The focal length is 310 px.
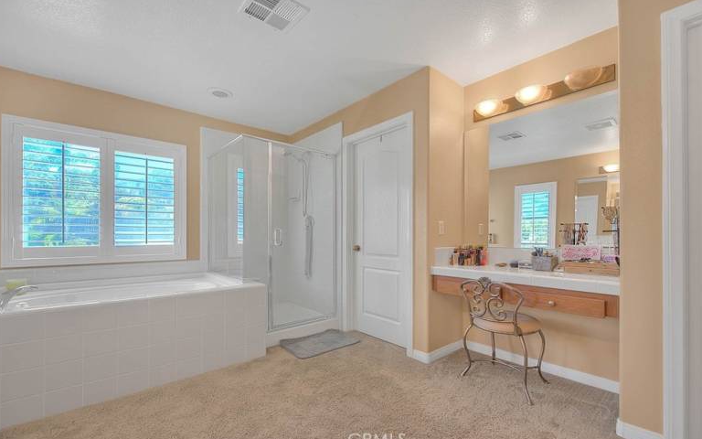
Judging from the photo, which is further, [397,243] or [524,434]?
[397,243]

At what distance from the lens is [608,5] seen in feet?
6.39

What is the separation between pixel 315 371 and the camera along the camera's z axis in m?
2.46

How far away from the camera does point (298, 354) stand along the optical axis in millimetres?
2796

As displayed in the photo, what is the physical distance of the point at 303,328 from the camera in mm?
3263

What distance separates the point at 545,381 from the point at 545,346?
290 millimetres

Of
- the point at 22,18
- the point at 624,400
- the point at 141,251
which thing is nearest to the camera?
the point at 624,400

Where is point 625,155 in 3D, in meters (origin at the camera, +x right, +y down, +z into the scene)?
(1.52, -0.35, 1.69)

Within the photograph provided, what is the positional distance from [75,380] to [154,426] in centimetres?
66

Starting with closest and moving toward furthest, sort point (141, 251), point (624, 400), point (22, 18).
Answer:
point (624, 400) → point (22, 18) → point (141, 251)

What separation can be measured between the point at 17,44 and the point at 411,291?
144 inches

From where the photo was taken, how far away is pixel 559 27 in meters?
2.17

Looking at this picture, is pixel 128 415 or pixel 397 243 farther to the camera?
pixel 397 243

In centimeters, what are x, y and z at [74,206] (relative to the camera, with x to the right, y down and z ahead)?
(-257, -12, 289)

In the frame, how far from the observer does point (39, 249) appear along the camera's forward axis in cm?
275

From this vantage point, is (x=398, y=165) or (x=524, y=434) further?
(x=398, y=165)

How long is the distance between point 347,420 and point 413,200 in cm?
177

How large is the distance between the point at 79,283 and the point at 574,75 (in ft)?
14.9

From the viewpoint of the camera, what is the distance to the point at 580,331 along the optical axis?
225cm

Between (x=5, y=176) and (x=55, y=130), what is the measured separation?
544 mm

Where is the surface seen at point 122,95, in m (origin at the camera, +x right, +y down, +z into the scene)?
(-2.35, -1.27, 3.19)

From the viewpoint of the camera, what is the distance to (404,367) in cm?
255

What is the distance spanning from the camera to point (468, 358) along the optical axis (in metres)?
2.43
